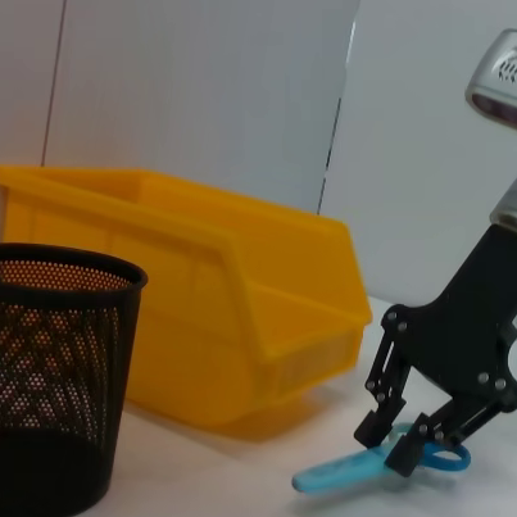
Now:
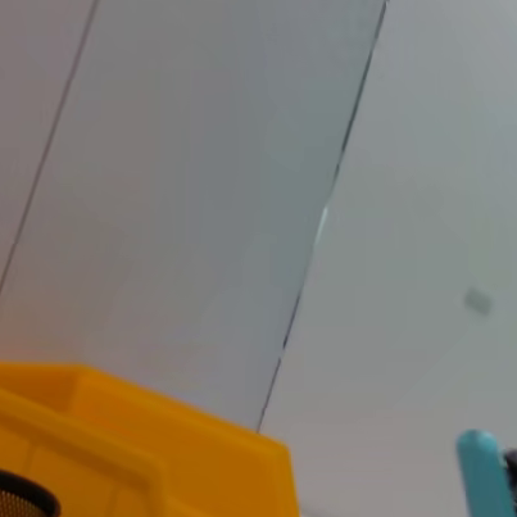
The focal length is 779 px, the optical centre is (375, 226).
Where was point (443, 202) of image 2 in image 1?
out of view
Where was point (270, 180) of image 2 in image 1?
out of view
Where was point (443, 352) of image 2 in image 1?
[489, 134]
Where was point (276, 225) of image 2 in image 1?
[310, 20]
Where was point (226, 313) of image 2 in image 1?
[272, 113]
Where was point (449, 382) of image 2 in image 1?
[497, 163]
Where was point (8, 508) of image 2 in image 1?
[98, 282]
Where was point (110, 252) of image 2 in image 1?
[151, 54]
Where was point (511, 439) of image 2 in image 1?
out of view
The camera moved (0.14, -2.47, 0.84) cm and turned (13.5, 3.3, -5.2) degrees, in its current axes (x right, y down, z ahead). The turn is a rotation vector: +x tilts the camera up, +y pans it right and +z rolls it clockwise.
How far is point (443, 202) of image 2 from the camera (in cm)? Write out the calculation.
In image 1: out of view, so can't triangulate
Depth ≈ 84.8 cm
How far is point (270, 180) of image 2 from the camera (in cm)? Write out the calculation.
In image 1: out of view, so can't triangulate
Depth ≈ 76.6 cm
